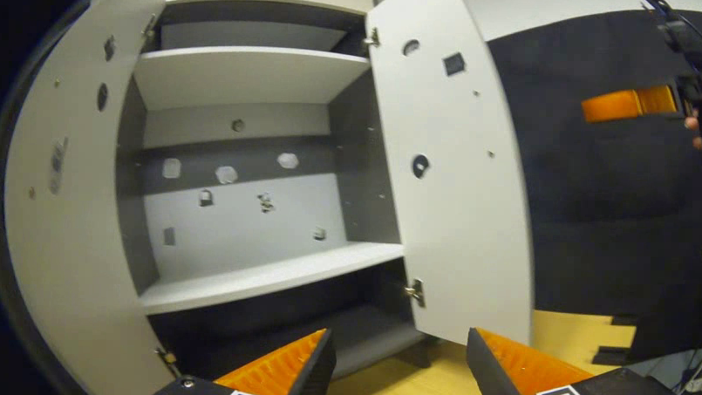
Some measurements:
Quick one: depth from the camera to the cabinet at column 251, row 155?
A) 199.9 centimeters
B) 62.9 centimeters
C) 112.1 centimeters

B

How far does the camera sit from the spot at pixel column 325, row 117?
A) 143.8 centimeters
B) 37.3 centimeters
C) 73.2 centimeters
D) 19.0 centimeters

C

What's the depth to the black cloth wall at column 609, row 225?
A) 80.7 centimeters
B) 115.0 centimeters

A

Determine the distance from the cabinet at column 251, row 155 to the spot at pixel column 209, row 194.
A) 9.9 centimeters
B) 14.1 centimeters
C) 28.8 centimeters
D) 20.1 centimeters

B

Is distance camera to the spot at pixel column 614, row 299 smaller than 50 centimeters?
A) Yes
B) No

B

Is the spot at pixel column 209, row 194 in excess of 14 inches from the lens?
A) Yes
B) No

A

